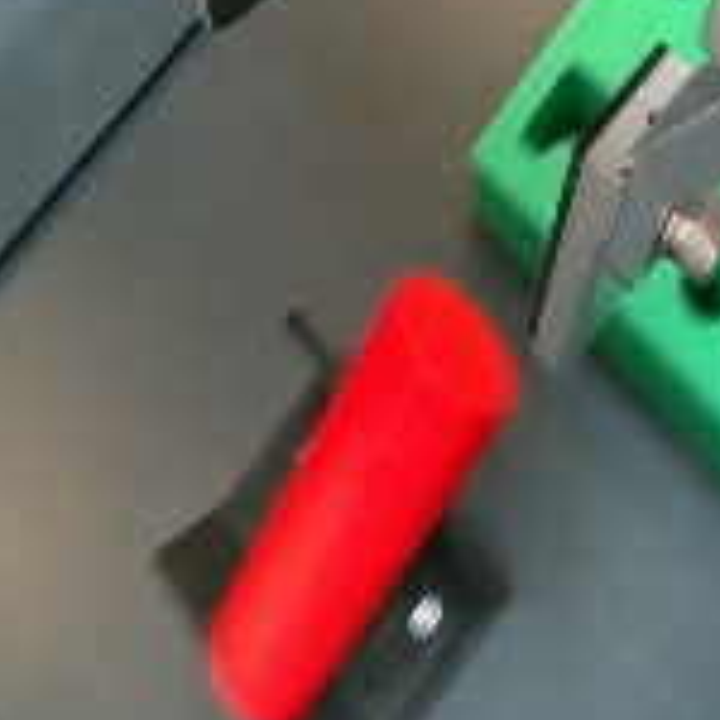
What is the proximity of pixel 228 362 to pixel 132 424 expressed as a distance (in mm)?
56

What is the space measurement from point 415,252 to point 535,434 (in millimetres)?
90

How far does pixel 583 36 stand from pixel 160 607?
0.285 meters

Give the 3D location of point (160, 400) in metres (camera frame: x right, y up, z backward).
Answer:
(-0.103, -0.015, -0.391)

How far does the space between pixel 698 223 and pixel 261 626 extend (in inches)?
8.82

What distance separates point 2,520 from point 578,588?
290 millimetres

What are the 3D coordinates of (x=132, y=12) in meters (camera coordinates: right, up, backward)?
(-0.128, 0.146, -0.407)

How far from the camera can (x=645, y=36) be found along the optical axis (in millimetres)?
326

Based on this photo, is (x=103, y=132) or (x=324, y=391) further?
(x=103, y=132)

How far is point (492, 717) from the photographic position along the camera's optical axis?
0.338 meters

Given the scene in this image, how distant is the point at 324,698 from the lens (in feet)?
1.112

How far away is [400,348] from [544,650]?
0.156 meters

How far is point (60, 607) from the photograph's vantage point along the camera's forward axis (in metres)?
0.381

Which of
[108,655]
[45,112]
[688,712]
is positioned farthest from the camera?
[45,112]

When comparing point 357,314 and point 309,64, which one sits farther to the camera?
point 309,64

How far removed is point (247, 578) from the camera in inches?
11.97

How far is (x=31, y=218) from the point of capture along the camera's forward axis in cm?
41.6

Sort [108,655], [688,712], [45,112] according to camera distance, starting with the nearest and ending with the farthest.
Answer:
[688,712], [108,655], [45,112]

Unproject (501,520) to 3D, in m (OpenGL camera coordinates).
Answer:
(0.065, -0.055, -0.351)

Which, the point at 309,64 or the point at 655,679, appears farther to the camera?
the point at 309,64

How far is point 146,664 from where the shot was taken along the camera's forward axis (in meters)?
0.368

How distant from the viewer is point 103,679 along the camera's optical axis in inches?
14.60

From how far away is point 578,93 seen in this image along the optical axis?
0.347 meters
